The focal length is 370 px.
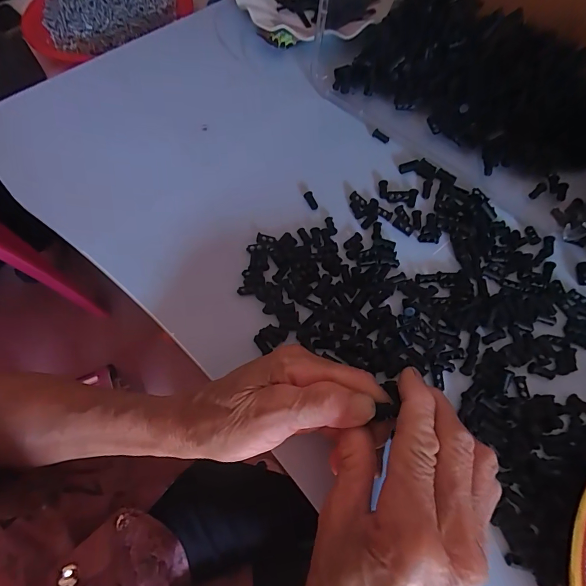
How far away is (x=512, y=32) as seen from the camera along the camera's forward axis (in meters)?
0.354

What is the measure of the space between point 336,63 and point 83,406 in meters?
0.382

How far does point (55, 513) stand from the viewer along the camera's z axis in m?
0.286

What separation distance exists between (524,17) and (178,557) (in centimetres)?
59.3

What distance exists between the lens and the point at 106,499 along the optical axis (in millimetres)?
319

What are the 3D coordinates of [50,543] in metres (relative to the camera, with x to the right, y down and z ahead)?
(-0.171, 0.177, 0.263)

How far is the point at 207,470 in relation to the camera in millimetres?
392

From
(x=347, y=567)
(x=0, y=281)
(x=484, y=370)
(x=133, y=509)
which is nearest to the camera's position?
(x=347, y=567)

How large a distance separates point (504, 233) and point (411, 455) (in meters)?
0.229

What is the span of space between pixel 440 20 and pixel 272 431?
41.2 centimetres

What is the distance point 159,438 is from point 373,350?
0.501 feet

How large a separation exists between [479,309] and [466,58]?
10.06 inches

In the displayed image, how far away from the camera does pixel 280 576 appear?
0.348 m

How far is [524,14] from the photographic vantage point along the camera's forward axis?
0.348 m

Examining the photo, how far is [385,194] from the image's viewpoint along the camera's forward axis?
330 millimetres

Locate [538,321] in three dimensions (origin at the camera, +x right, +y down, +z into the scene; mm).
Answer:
(184, 21, 278)

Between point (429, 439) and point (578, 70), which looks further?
point (578, 70)

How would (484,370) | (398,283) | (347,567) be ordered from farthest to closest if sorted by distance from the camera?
(398,283)
(484,370)
(347,567)

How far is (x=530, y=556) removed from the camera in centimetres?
21.4

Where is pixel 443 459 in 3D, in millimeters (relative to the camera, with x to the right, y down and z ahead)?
(69, 76, 170)

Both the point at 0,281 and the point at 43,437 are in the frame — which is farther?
the point at 0,281

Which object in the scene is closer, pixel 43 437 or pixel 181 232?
pixel 43 437

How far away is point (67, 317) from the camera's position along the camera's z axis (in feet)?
3.735
